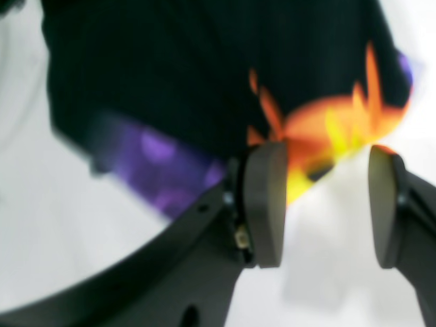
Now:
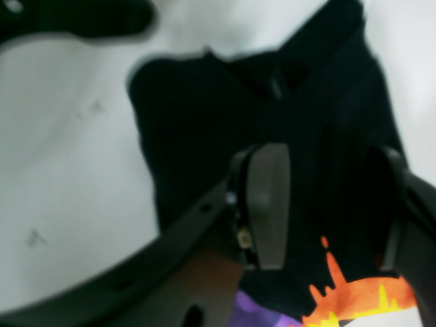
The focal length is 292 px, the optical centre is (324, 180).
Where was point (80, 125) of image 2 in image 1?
[21, 78]
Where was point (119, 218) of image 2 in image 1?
[62, 150]
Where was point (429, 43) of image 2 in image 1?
out of view
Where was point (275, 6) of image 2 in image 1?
out of view
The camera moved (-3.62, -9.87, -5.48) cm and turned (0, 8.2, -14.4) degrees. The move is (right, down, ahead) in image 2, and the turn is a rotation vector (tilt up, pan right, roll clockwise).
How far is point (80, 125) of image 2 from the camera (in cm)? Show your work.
Match in image 1: (21, 78)
Lens distortion: too large to triangulate
Depth ≈ 25.3 cm
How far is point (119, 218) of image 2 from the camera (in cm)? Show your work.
Match in image 1: (62, 150)
Lens distortion: small
Without the rotation = (62, 150) rotated by (0, -8.2, 14.4) degrees = (-5, 65)
Disparity in y = 65 − 218 = -153 px
Pixels from centre = 65 − 180 = -115 px
Depth = (focal length × move down − pixels from centre × move ahead) / disparity = (292 × (-9.87) − (-115) × (-5.48)) / (-153) = (-2882.04 − 630.2) / (-153) = -3512.24 / (-153) = 23.0 cm
